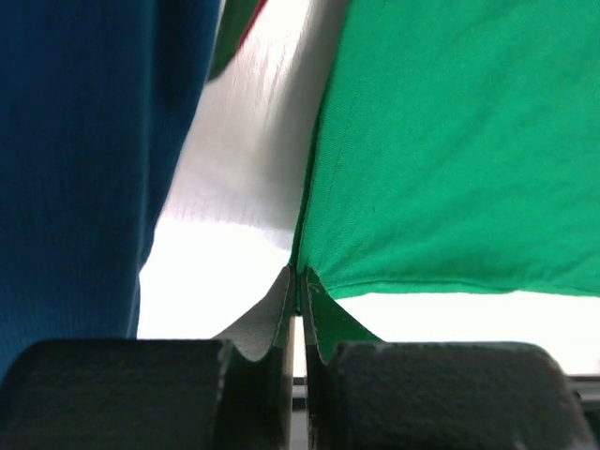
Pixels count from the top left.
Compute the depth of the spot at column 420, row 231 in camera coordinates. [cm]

In this image, the depth of the spot at column 420, row 231 is roughly 20.1 centimeters.

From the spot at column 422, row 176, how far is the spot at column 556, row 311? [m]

Between the spot at column 422, row 176 and the spot at column 556, row 311, the distance is 0.186 meters.

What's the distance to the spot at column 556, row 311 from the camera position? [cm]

From the lens, the spot at column 556, row 311 is about 27.4 centimeters away.

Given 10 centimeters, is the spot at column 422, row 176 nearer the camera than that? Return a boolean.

False

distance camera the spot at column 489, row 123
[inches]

Along the camera's viewing axis, the spot at column 489, row 123 is 6.8 inches out.

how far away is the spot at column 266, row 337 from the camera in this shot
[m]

The range from the camera to the spot at column 266, row 337 is 0.077 meters.

